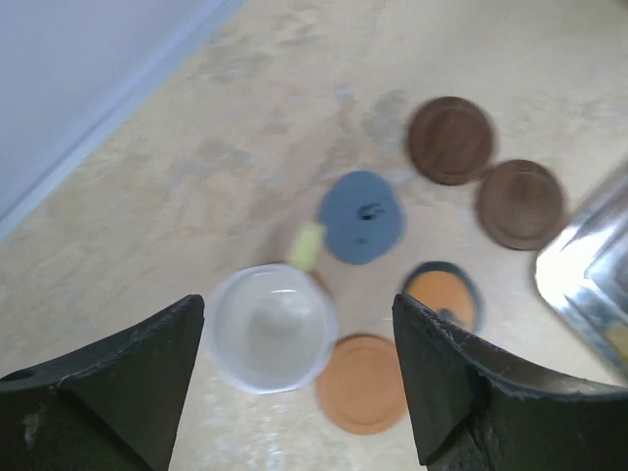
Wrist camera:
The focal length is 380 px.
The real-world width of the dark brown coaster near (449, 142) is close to eight centimetres.
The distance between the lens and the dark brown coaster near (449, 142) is thirty-eight centimetres.
